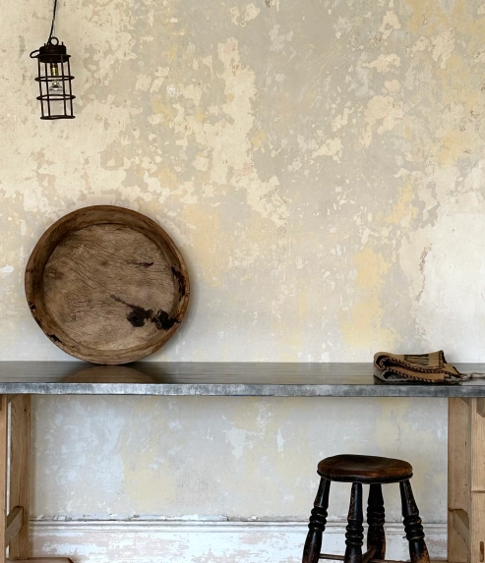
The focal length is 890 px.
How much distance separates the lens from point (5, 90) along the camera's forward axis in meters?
4.13

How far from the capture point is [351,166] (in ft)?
13.6

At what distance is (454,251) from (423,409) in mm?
764

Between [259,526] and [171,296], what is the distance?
116cm

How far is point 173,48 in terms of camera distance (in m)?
4.12

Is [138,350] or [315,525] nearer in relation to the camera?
[315,525]

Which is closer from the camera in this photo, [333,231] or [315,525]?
[315,525]

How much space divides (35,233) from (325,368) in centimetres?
149

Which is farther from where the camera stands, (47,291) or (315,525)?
(47,291)

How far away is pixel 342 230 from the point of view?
4.15 meters

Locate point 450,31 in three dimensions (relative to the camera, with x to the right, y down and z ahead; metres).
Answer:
(0.96, -1.16, 4.11)

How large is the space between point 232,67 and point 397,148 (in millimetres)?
859

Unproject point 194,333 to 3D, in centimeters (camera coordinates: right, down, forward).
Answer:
(-23, 24, 416)

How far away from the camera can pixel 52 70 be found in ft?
13.1

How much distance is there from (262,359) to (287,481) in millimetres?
601

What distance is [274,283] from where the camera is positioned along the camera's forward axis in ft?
13.7

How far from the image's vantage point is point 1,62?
162 inches

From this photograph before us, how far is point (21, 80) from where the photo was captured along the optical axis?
4133mm

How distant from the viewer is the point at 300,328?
416cm

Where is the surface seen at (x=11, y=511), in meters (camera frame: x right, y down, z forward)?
(-1.05, 1.05, 4.03)

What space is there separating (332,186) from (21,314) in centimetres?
158
